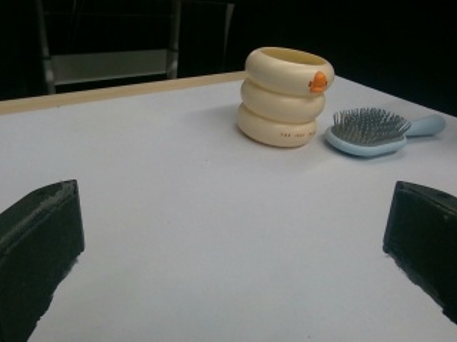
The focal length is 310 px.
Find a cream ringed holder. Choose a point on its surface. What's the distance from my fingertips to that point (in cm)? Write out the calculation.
Where the fingertips would meet: pixel (233, 188), depth ~ 11.2 cm
Cream ringed holder: pixel (286, 99), depth ~ 33.8 cm
Forward = object depth - fingertip depth = 33.8 - 11.2 = 22.6 cm
Right of the fingertips ~ 7.9 cm
Down from the fingertips ~ -8.5 cm
Distance = sqrt(forward**2 + right**2 + down**2) = sqrt(22.6**2 + 7.9**2 + (-8.5)**2) = 25.4 cm
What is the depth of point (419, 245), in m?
0.08
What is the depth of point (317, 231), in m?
0.26
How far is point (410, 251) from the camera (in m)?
0.08
